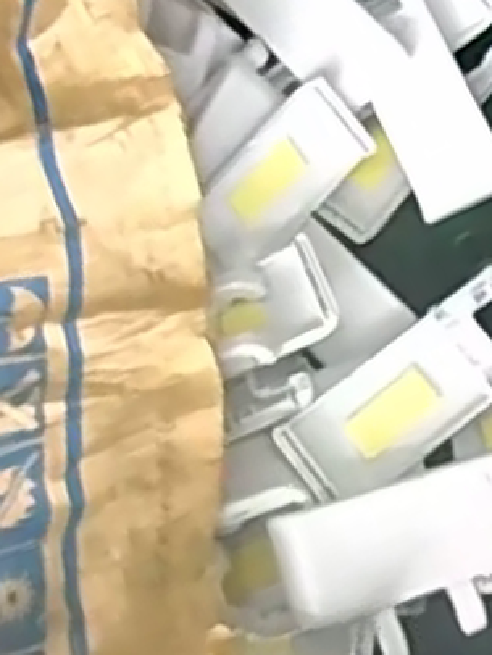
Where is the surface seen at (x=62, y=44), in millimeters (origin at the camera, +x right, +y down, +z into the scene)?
(-69, -106, 449)

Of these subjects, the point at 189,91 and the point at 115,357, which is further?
the point at 189,91

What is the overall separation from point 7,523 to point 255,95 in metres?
0.182

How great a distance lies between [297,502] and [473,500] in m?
0.061

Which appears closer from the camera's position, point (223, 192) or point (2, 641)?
point (2, 641)

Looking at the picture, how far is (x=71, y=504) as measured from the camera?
40.3cm

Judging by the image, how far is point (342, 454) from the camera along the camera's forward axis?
0.427 m

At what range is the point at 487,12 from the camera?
487 mm

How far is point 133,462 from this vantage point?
398mm

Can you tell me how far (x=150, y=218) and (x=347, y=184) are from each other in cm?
8.7

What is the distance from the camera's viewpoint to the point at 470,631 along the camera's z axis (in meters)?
0.428

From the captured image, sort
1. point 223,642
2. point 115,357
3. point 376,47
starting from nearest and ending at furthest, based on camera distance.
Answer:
point 223,642, point 115,357, point 376,47

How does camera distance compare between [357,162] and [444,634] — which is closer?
[444,634]

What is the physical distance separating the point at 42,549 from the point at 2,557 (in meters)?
0.017

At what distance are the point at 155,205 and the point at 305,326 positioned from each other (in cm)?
6.9

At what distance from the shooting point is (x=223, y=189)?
46.2 cm

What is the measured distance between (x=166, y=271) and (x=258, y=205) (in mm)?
56

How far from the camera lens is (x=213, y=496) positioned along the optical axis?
40.1 cm

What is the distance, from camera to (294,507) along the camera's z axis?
16.34 inches

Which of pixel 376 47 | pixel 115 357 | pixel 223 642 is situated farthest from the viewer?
pixel 376 47

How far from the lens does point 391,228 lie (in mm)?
478

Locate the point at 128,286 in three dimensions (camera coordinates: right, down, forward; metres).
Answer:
(-0.042, -0.015, 0.437)

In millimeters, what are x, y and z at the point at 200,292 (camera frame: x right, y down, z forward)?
(-16, -12, 429)
